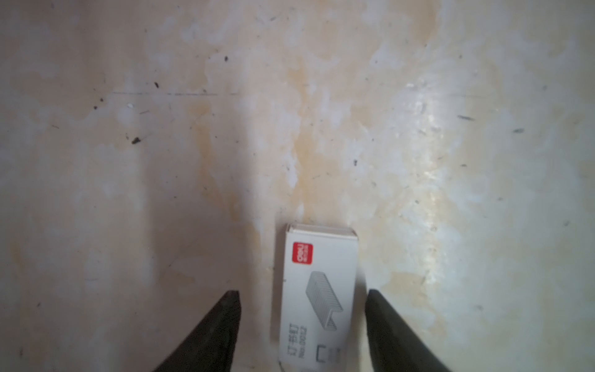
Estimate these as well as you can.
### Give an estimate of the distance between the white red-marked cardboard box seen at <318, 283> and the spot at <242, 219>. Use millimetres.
Roughly 47 mm

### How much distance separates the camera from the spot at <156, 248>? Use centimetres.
Roughly 11 cm

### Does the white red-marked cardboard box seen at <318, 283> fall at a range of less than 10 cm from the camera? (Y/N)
Y

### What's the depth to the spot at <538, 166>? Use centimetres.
Roughly 9 cm

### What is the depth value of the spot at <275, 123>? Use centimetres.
Roughly 10 cm

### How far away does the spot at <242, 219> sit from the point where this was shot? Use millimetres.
Roughly 106 mm

